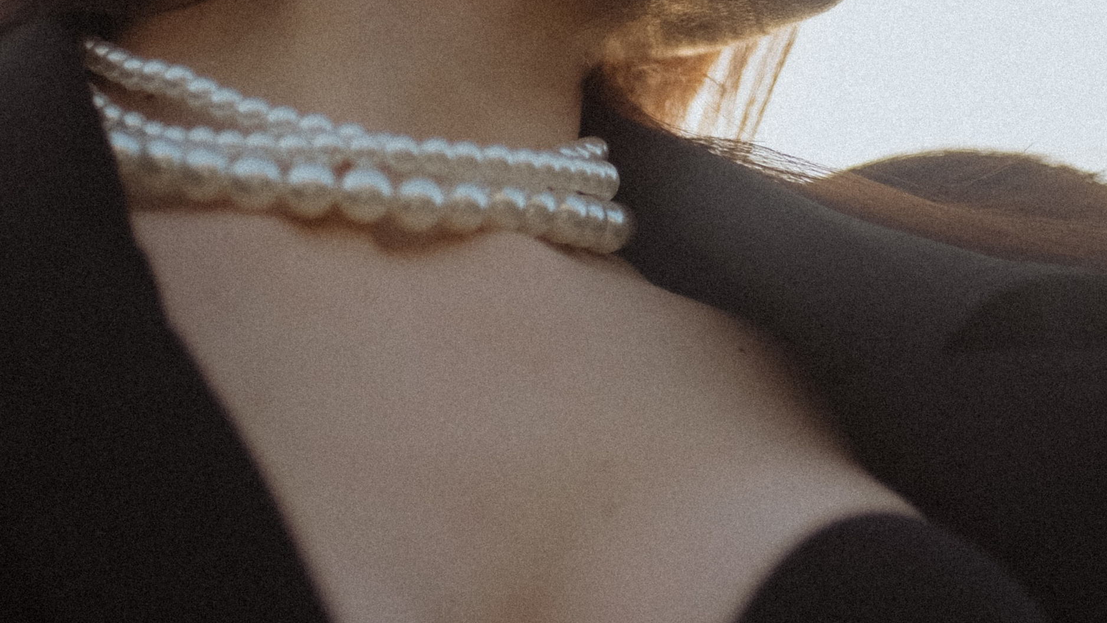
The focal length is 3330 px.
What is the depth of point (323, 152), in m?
0.792
